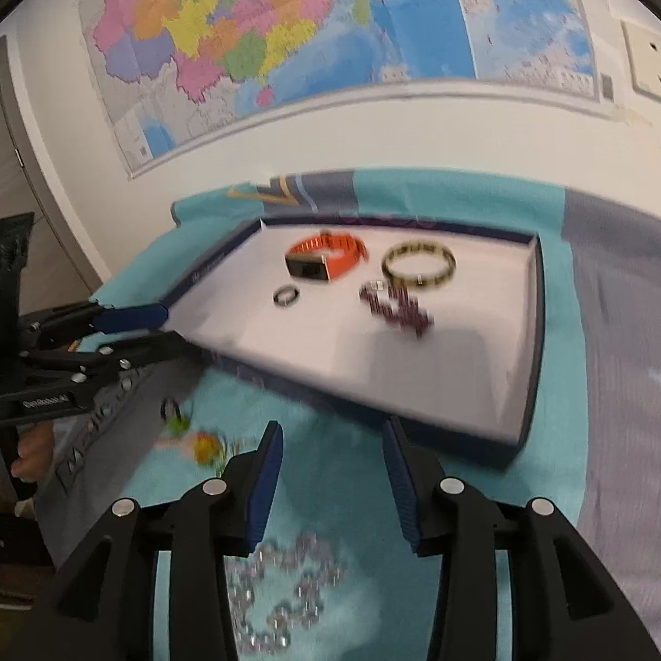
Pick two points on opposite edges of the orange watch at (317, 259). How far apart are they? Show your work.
Physical size ≈ 7.1 cm
Endpoints: (288, 272), (361, 241)
Size in pixels = √((361 - 288)² + (272 - 241)²) = 79 px
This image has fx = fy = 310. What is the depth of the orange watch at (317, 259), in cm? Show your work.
Depth = focal length · physical size / size in pixels = 310 · 7.1 / 79 = 27.9 cm
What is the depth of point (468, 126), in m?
0.248
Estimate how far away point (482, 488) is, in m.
0.125
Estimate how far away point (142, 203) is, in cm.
65.2
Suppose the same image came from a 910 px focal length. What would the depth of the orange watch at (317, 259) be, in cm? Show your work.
Depth = focal length · physical size / size in pixels = 910 · 7.1 / 79 = 81.8 cm
